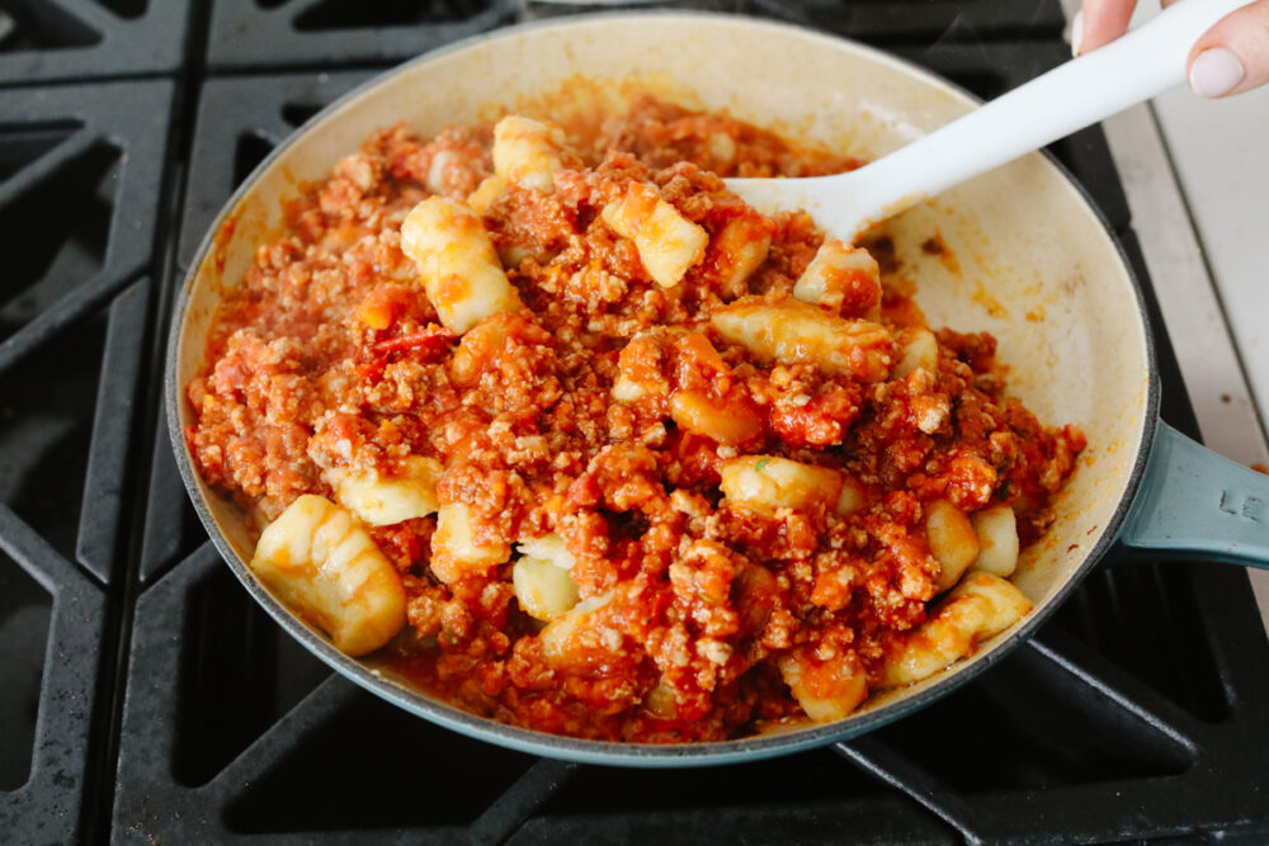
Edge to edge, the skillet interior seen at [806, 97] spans 303 mm.
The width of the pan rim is 234 mm.
